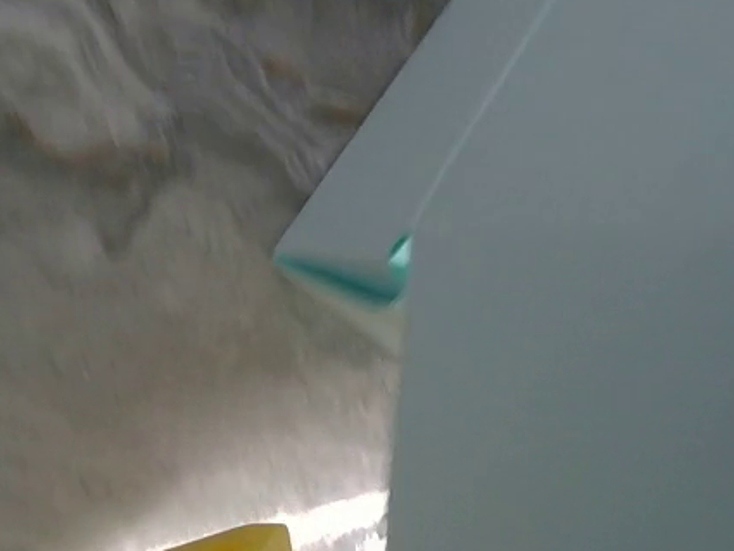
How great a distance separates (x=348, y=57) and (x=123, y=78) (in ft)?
0.118

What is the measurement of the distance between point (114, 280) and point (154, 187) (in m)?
0.015

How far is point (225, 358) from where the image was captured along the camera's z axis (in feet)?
0.361

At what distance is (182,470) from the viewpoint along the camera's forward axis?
0.108 metres

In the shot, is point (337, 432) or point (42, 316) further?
point (337, 432)

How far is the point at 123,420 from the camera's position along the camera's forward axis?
0.103m

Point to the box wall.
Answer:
(684,341)

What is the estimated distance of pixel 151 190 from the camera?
0.335 feet

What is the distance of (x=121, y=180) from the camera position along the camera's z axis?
0.328ft

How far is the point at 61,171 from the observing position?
9.6 cm

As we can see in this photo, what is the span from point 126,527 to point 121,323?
0.031 meters

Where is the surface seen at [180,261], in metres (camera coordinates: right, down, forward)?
(-0.028, -0.002, 0.105)

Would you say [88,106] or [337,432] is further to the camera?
[337,432]

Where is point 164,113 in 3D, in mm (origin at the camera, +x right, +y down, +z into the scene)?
(-29, -23, 102)

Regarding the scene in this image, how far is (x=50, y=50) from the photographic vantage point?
9.4cm

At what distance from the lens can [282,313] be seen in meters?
0.114

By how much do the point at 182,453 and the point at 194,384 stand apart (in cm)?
1.1
